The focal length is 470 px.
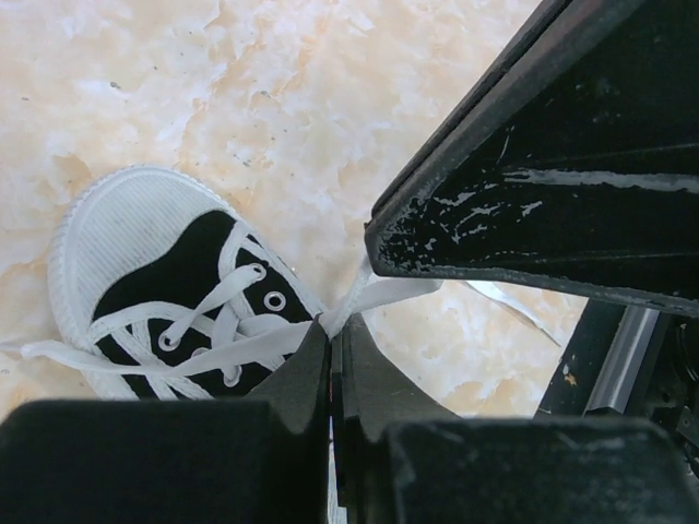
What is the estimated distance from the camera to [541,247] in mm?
95

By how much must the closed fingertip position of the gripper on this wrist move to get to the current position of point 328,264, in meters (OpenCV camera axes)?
(-0.009, -0.018, 0.116)

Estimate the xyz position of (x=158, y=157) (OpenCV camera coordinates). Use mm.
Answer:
(-103, -56, 252)

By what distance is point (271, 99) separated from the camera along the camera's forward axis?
29.0 cm

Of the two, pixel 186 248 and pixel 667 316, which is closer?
pixel 186 248

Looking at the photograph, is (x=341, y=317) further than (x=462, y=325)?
No

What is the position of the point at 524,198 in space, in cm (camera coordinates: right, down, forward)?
(3.3, -1.2, 8.9)

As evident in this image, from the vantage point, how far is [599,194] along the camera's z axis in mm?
84

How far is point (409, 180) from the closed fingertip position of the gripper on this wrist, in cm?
6.4

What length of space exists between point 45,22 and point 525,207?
29.0cm

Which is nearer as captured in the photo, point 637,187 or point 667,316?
point 637,187

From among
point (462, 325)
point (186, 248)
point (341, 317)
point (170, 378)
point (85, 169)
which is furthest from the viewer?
point (462, 325)

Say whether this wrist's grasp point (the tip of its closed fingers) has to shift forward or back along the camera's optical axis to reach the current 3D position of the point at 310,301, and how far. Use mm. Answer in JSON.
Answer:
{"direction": "forward", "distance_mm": 44}

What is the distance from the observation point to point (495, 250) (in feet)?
0.32

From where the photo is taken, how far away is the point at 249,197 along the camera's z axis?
0.26m

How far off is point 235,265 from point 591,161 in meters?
0.14

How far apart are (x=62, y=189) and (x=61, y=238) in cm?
5.7

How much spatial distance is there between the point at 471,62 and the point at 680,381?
0.27 metres

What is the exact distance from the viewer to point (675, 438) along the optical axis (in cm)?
28.7

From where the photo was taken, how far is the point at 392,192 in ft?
0.35

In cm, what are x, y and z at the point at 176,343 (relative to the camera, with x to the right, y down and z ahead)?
(-6.5, 3.1, 17.6)

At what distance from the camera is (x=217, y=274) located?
0.631ft

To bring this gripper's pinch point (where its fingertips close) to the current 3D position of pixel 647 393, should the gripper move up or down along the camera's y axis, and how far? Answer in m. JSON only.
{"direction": "down", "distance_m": 0.063}

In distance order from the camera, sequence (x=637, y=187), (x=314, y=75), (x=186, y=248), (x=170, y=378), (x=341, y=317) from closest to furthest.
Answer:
(x=637, y=187) → (x=341, y=317) → (x=170, y=378) → (x=186, y=248) → (x=314, y=75)

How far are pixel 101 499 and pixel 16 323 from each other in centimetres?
21.9

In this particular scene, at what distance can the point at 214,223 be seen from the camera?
0.672 ft

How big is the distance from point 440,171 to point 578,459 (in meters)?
0.07
